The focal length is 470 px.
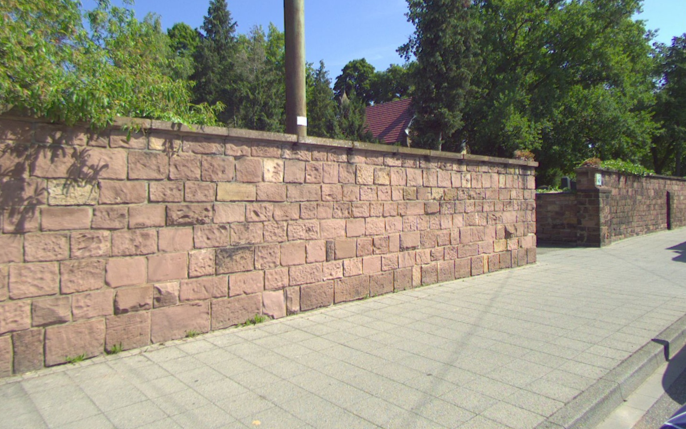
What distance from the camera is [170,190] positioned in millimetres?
4227

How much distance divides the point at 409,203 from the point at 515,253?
3311 mm

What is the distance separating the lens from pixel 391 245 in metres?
6.50

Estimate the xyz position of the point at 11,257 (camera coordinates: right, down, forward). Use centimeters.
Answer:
(-246, 31, 331)

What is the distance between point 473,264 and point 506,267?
1.12 metres

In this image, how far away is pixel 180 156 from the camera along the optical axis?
4.25 metres

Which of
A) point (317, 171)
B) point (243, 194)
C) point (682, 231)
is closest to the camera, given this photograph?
point (243, 194)

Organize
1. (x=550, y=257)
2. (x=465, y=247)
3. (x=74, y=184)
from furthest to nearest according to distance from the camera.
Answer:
(x=550, y=257) > (x=465, y=247) > (x=74, y=184)

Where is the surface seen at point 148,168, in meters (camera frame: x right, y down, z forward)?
(-1.74, -0.39, 4.06)

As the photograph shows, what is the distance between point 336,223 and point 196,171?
6.39 ft

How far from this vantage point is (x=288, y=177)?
17.1 feet

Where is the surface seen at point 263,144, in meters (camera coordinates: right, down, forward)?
(-0.85, -0.72, 4.96)

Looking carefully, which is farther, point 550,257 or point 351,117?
point 351,117

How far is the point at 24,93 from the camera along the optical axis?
10.5 ft

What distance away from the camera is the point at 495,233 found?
8571mm

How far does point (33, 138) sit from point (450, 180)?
227 inches

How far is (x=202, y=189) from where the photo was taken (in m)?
4.43

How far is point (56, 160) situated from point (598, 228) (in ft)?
43.7

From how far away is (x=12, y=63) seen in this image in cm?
314

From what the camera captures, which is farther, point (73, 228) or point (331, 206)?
point (331, 206)

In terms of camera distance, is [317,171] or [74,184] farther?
[317,171]

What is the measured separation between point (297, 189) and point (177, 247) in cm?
157

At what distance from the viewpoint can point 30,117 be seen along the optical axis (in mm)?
3378
